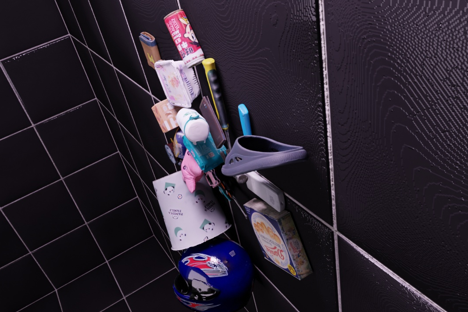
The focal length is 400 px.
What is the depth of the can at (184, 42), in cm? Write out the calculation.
Edges: (172, 11), (197, 64)
Real size parallel to the image plane: about 14.4 cm
Apparent size = sqrt((197 - 172)^2 + (64 - 11)^2) = 59 px
Depth = focal length * real size / apparent size = 400 * 14.4 / 59 = 97.6 cm
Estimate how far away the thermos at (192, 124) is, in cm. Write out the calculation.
Edges: (177, 112), (206, 138)
Real size parallel to the image plane: about 10.3 cm
Apparent size = sqrt((206 - 177)^2 + (138 - 112)^2) = 39 px
Depth = focal length * real size / apparent size = 400 * 10.3 / 39 = 105.6 cm
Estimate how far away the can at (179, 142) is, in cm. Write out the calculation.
Edges: (176, 130), (182, 159)
Real size parallel to the image plane: about 9.6 cm
Apparent size = sqrt((182 - 176)^2 + (159 - 130)^2) = 30 px
Depth = focal length * real size / apparent size = 400 * 9.6 / 30 = 128.0 cm
